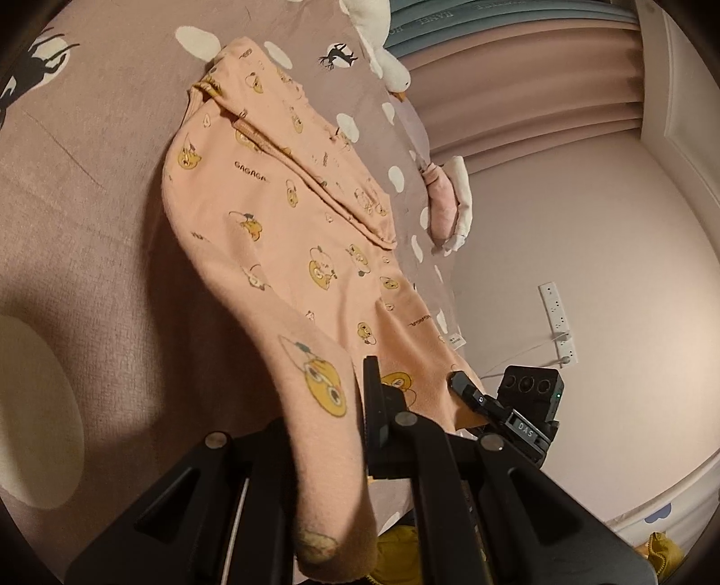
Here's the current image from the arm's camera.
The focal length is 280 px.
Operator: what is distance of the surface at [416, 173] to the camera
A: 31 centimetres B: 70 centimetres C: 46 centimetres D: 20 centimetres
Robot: B
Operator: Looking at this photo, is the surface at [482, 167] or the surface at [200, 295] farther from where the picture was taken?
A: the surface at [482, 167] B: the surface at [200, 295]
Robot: A
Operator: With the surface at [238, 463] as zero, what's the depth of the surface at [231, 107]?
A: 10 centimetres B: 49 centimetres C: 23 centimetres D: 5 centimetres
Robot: A
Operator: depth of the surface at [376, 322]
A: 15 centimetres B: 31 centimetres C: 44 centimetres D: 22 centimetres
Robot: B
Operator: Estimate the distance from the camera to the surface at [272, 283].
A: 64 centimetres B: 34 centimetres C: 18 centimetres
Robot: C
